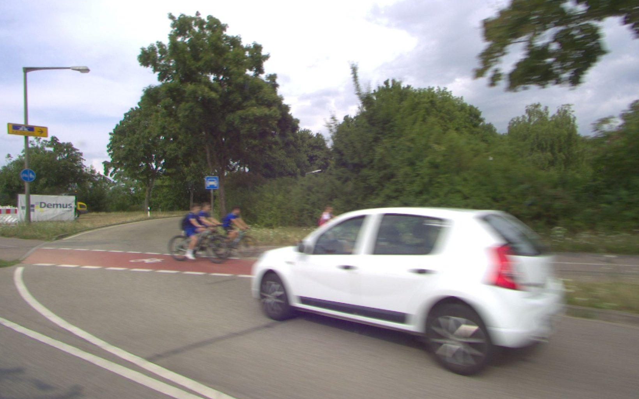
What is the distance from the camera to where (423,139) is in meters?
14.5

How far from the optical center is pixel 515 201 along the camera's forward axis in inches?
510

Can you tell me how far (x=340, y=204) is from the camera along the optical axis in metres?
18.5

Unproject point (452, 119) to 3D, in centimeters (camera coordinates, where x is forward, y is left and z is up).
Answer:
(3699, -1288, 743)

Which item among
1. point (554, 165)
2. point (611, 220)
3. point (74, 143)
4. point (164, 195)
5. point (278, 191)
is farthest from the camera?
point (164, 195)

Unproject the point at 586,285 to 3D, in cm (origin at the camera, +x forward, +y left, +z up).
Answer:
(702, -489, -151)

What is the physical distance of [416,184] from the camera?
14.6 metres

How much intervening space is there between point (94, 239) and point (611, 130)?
21.2m

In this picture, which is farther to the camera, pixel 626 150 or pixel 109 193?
pixel 109 193

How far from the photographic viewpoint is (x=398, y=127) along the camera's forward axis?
15.8 metres

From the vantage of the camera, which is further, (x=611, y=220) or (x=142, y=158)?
(x=142, y=158)

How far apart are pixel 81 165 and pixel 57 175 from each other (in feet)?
10.1

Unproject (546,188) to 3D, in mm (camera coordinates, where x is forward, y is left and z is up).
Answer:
(13103, -7773, 383)

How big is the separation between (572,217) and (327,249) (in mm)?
11216

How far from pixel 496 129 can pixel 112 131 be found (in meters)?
53.2

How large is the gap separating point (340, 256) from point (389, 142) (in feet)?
33.6

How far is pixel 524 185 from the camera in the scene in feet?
43.8

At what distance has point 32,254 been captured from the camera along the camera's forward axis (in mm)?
11540

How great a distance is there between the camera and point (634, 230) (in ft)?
37.4

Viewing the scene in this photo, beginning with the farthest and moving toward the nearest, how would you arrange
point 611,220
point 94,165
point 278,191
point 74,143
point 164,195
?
1. point 164,195
2. point 94,165
3. point 74,143
4. point 278,191
5. point 611,220

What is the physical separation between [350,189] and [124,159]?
31.0 m

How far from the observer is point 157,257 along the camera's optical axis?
11778mm

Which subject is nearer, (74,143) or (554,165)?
(554,165)
